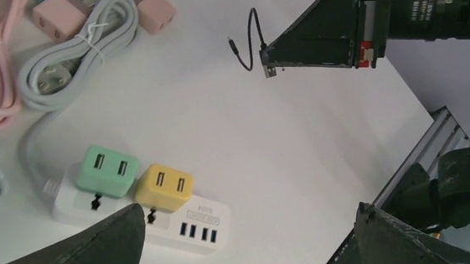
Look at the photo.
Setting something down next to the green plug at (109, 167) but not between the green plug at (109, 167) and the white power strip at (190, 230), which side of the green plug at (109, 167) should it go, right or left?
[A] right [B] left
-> B
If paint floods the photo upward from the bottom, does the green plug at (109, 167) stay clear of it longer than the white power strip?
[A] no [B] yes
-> B
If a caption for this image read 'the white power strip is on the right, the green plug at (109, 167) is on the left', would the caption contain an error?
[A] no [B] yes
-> A
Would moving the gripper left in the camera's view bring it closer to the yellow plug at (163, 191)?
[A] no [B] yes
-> B
